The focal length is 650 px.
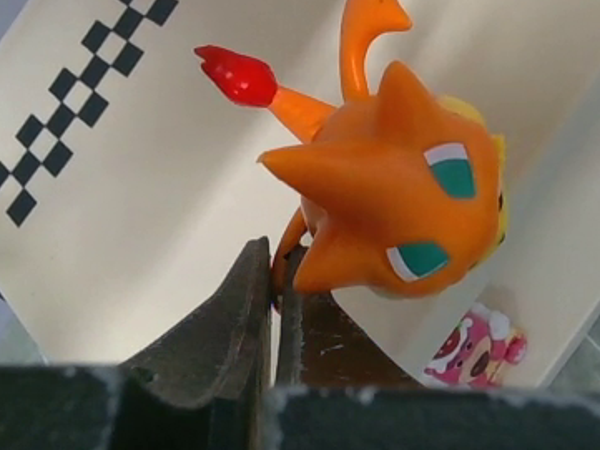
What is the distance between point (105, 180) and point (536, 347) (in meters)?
0.238

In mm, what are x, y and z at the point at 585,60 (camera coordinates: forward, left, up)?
(166, -75, 43)

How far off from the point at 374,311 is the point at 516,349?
19.0 centimetres

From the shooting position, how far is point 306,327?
9.7 cm

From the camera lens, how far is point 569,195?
0.358m

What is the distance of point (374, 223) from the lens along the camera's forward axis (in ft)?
0.341

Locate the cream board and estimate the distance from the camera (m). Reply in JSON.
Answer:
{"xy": [167, 32], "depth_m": 0.251}

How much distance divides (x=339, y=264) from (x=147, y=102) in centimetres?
16.0

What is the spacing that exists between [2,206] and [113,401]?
260 millimetres

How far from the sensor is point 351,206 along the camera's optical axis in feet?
0.339

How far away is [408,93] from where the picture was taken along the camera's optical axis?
0.103 meters

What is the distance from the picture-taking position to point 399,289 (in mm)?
111

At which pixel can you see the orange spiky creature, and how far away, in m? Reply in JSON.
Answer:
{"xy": [389, 200], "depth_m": 0.102}

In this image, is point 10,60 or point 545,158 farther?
point 10,60

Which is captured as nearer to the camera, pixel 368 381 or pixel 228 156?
pixel 368 381

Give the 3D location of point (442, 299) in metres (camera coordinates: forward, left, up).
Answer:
(0.170, -0.037, -0.019)

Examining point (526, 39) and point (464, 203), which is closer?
point (464, 203)

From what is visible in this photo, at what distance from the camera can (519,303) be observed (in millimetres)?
357

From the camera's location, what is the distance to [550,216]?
360 mm
